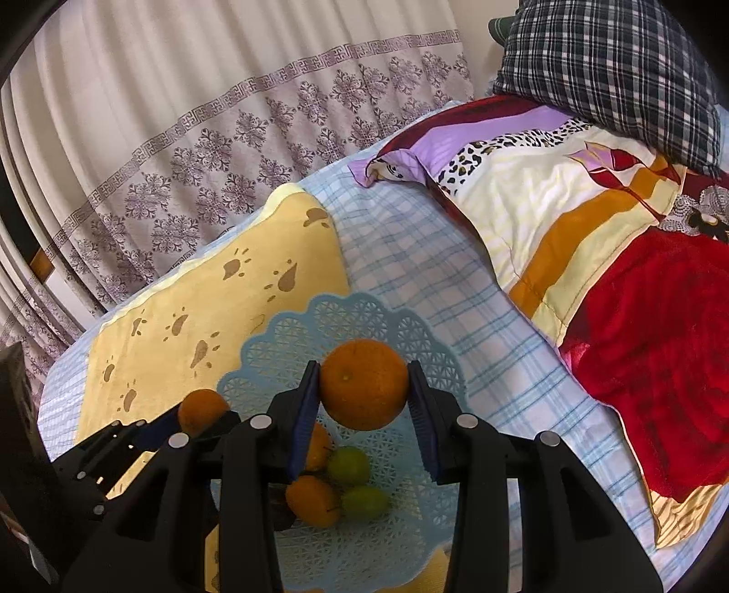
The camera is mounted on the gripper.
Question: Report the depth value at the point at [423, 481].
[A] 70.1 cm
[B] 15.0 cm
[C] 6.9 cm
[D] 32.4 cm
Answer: B

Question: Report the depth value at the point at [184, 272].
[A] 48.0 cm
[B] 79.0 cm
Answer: A

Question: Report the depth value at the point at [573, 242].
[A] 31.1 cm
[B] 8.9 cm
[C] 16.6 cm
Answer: C

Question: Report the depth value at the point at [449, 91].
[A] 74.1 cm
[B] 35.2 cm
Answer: A

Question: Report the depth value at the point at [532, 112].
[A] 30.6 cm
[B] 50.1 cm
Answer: A

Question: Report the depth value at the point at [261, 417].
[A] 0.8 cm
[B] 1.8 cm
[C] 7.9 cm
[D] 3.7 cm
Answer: C

